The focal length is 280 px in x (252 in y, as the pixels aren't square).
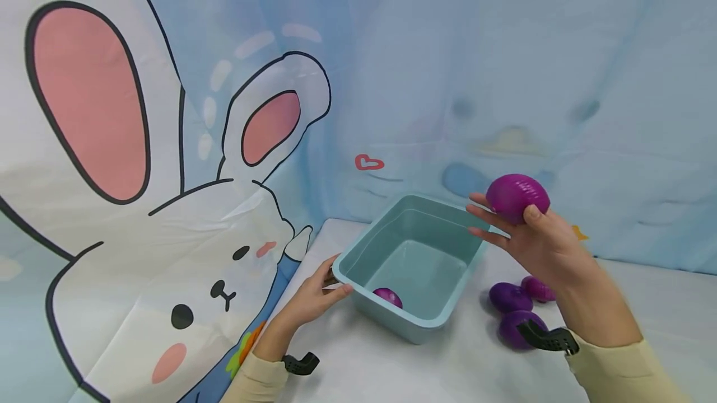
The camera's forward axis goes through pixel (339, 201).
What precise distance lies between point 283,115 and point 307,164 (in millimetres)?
176

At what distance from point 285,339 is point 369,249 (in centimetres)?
26.5

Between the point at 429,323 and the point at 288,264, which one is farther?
the point at 288,264

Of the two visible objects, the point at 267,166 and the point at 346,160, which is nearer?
the point at 267,166

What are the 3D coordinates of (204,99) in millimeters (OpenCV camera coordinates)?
(-197, -166, 402)

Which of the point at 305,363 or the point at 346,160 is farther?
the point at 346,160

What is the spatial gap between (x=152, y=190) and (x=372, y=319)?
0.52 meters

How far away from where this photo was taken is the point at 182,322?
1.351ft

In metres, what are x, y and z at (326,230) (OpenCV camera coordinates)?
(-0.041, 0.102, 0.865)

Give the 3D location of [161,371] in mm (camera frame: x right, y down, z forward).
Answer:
(-239, 254, 369)

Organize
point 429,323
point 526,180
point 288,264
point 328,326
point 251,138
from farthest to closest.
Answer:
point 288,264 → point 328,326 → point 251,138 → point 429,323 → point 526,180

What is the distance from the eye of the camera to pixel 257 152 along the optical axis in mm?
509

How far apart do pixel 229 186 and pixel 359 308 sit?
1.385 ft

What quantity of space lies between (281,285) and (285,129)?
1.395ft

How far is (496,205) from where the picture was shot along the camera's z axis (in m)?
0.35

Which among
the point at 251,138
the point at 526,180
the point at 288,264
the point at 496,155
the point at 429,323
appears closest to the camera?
the point at 526,180

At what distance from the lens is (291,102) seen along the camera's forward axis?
54.9 centimetres

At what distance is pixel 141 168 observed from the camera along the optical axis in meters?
0.32

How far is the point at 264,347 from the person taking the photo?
0.47 m

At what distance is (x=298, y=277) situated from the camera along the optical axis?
2.457ft

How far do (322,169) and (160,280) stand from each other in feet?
1.47

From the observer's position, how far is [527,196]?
338 millimetres

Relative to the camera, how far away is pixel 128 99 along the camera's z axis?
1.017 feet
